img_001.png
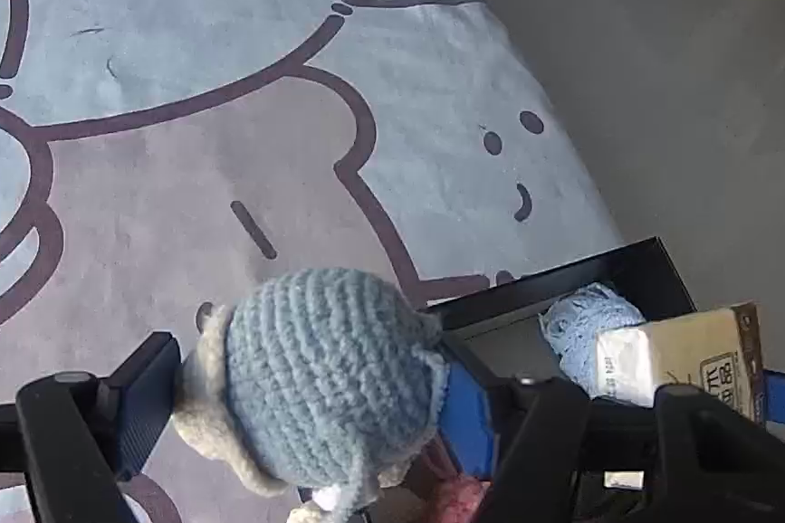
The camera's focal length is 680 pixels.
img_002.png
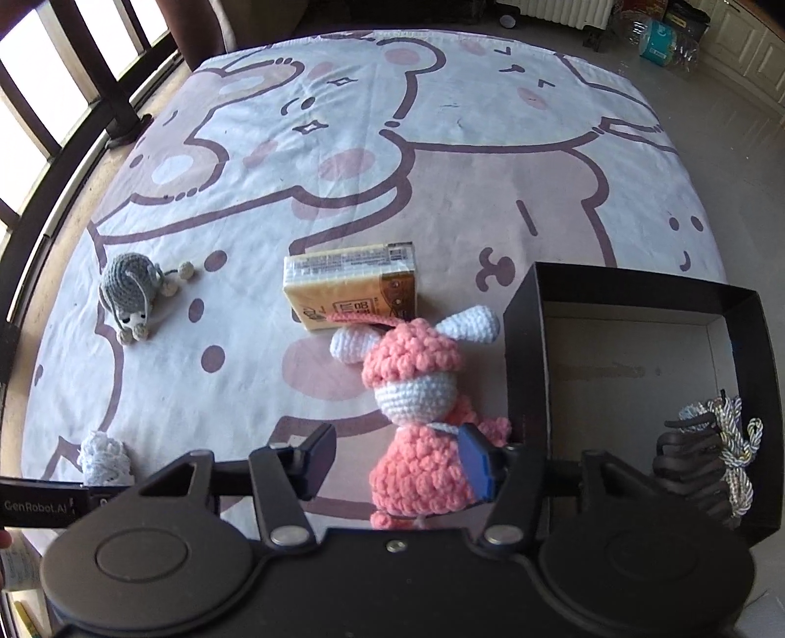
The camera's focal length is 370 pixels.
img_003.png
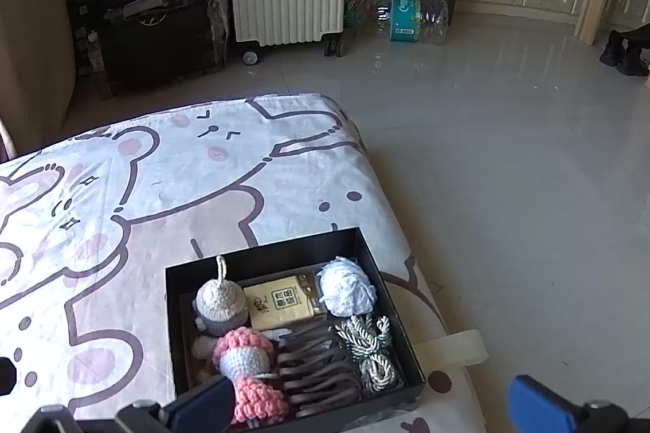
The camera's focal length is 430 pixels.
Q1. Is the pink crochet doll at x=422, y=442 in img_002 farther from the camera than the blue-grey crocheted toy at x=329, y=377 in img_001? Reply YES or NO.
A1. YES.

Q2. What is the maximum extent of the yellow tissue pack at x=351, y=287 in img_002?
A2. 0.073m.

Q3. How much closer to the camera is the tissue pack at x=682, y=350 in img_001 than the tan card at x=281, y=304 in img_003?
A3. 0.226m.

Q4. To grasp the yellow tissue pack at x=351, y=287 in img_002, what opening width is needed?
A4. 0.038m.

